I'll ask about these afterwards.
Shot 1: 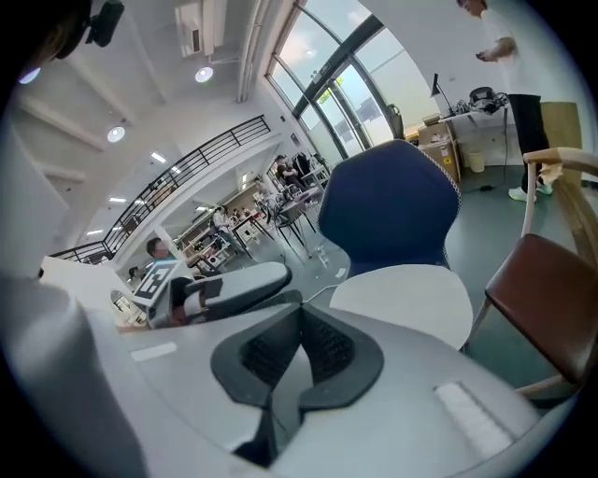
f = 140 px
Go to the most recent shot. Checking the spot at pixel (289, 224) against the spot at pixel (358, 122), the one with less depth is the spot at pixel (289, 224).
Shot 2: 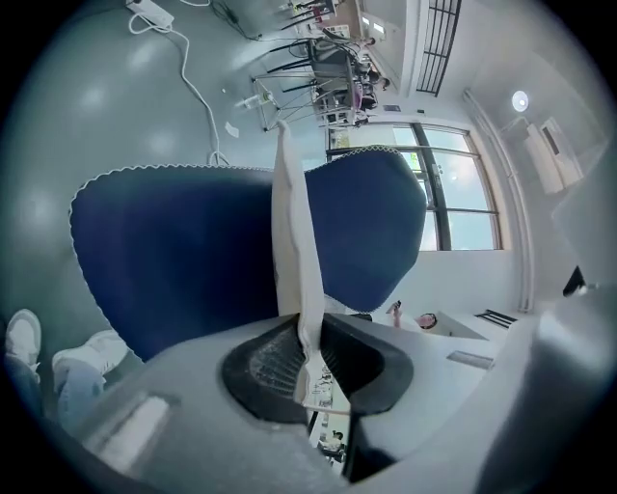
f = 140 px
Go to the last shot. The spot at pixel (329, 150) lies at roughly 10.0 feet from the camera.
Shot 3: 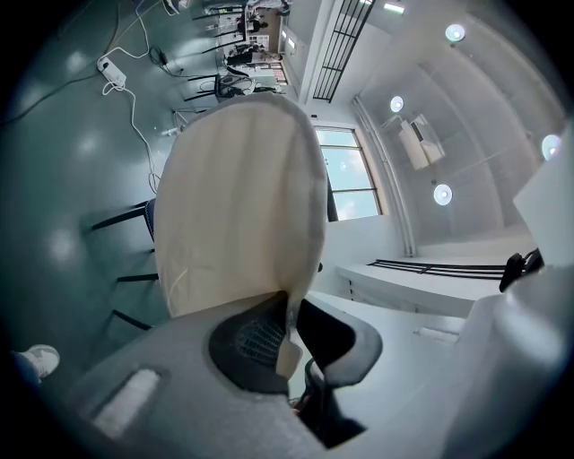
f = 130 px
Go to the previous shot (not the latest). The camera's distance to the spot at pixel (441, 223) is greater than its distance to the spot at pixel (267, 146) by 4.7 feet.
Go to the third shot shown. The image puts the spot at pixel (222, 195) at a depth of 0.4 feet.
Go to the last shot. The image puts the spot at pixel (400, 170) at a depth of 10.9 feet.
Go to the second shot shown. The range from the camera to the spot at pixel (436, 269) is 6.8 feet.
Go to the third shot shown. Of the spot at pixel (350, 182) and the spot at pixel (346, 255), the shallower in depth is the spot at pixel (346, 255).
